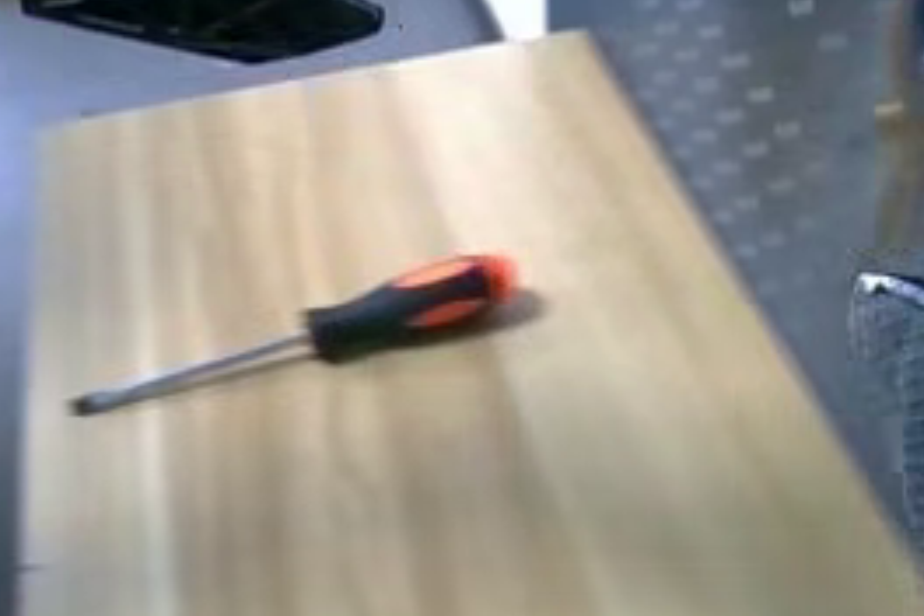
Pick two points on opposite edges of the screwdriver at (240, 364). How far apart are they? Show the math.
Real size ~ 17.6 cm
Edge pixels: (90, 415), (515, 273)
Size in pixels = sqrt((515 - 90)**2 + (415 - 273)**2) = 448 px
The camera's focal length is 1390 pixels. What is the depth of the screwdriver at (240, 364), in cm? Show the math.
Depth = focal length * real size / size in pixels = 1390 * 17.6 / 448 = 54.6 cm
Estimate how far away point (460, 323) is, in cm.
54.8
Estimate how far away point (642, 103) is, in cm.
63.5
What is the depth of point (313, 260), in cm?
59.4
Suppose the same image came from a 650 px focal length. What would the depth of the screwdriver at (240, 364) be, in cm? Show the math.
Depth = focal length * real size / size in pixels = 650 * 17.6 / 448 = 25.5 cm
